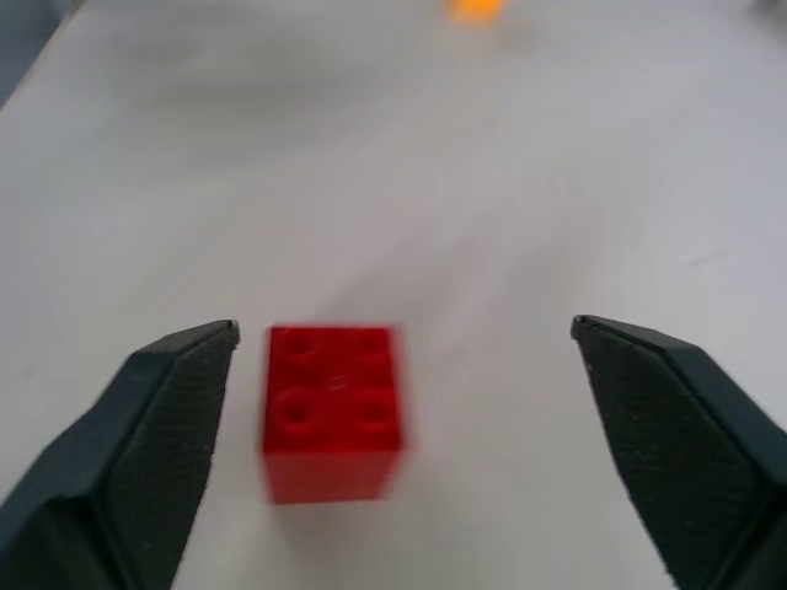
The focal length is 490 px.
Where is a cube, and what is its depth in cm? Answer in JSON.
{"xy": [332, 411], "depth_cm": 11.2}
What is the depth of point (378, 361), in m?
0.122
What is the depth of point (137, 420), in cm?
6.2
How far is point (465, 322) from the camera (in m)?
0.176
